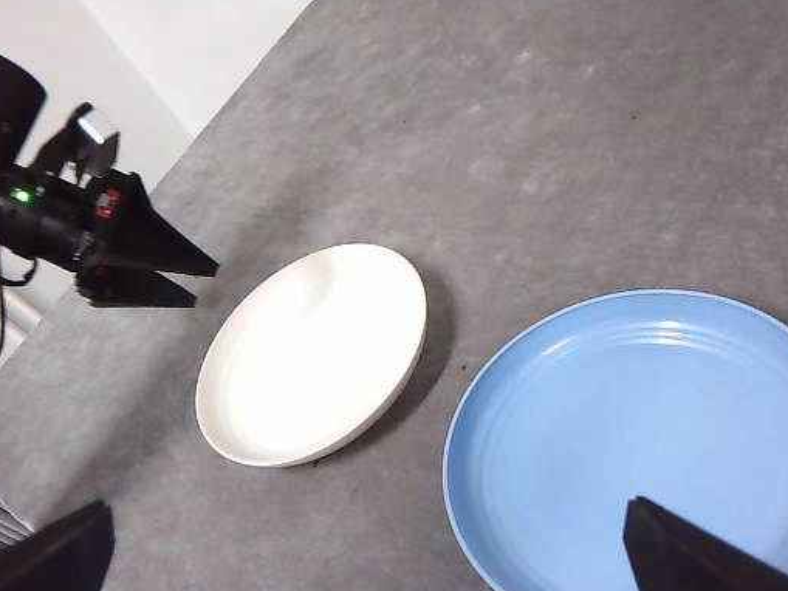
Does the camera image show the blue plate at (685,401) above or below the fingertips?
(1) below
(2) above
(2)
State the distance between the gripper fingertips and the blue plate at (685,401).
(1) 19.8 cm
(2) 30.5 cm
(2)
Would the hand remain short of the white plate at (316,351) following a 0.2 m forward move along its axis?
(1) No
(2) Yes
(2)
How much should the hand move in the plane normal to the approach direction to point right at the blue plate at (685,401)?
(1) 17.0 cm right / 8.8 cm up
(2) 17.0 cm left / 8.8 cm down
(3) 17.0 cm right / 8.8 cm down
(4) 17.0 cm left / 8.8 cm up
(3)
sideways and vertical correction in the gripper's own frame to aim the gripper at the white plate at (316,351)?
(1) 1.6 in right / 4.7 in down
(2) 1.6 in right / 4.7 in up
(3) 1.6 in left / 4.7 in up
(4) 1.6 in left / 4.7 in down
(4)
